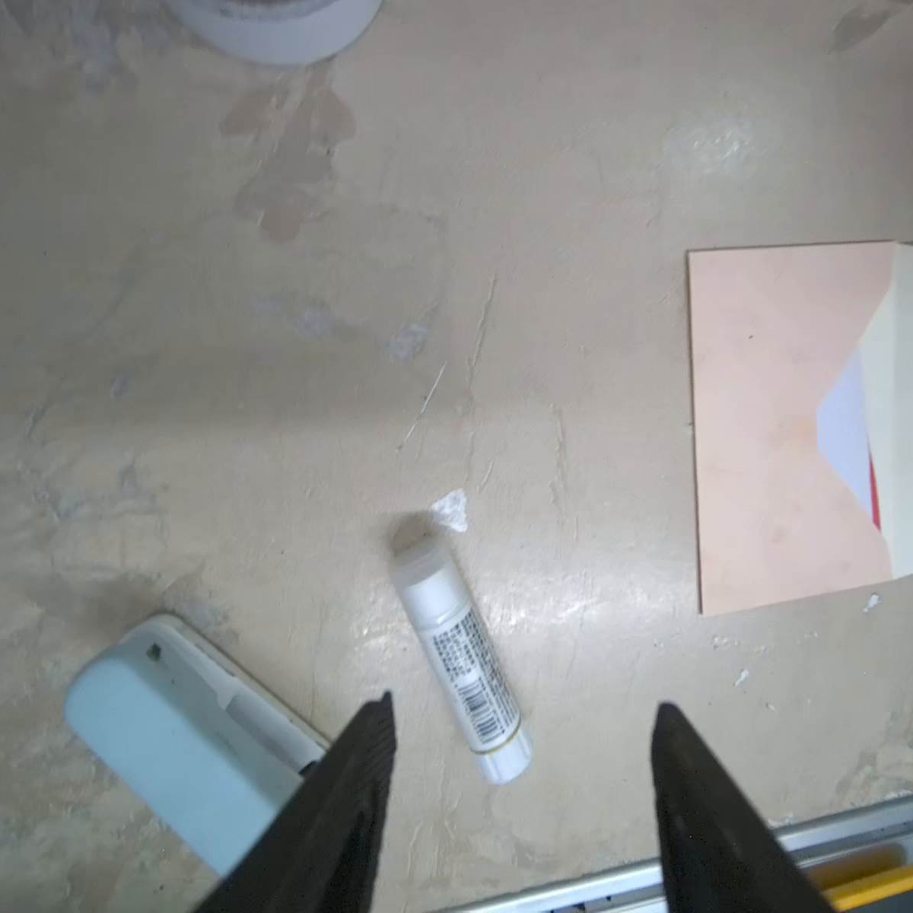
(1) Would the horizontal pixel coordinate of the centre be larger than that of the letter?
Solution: no
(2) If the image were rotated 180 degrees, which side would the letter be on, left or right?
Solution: left
